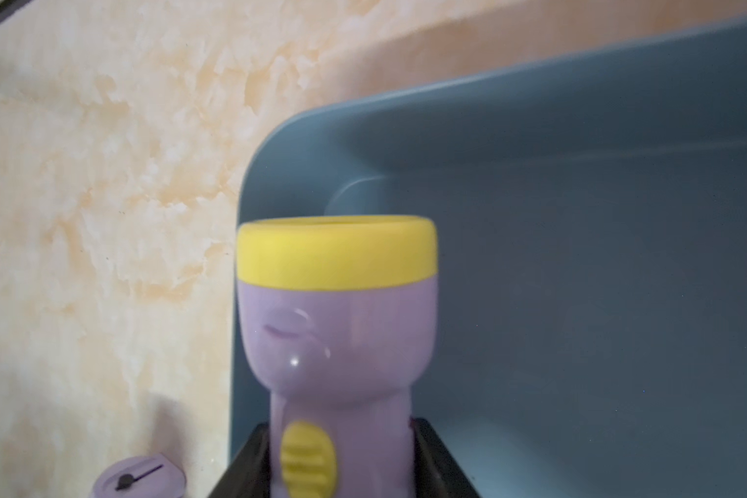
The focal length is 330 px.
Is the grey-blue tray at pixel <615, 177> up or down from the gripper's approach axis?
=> up
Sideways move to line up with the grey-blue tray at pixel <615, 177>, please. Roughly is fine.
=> right 0.07 metres
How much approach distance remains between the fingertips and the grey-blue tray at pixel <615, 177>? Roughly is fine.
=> 0.03 metres
